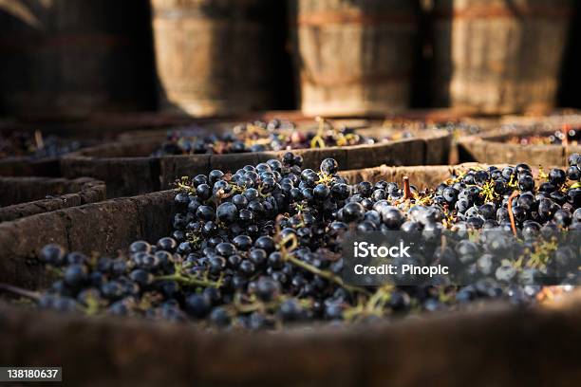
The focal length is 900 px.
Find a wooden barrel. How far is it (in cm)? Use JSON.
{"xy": [163, 171], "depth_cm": 132.7}
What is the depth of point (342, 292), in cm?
92.7
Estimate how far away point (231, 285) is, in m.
0.97
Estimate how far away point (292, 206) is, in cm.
109.9
